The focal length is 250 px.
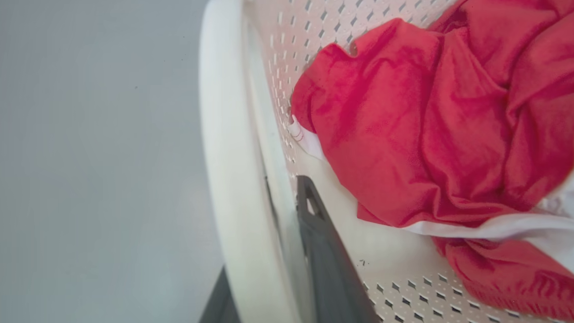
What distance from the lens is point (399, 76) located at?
0.573ft

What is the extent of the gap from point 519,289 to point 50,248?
0.326 meters

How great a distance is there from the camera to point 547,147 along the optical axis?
12.5 centimetres

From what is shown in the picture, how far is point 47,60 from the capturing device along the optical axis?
20.4cm

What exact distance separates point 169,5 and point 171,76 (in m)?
0.065

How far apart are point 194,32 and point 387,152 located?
0.615ft

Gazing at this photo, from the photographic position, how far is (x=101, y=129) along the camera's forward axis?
204 mm

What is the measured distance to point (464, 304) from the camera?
0.149 metres

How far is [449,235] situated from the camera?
0.509ft

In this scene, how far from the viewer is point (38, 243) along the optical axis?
0.202 m

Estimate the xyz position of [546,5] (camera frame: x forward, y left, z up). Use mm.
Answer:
(134, -161, 96)

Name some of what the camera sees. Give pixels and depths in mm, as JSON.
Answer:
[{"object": "red-and-white garment", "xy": [424, 123], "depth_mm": 170}]

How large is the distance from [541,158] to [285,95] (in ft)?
0.515

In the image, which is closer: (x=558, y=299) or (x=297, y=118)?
(x=558, y=299)

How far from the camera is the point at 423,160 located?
173 millimetres

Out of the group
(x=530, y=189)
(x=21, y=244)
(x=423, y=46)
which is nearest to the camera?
(x=530, y=189)

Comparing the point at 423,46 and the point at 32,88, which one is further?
the point at 32,88

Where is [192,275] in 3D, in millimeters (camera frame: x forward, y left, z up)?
(203, 76, -91)
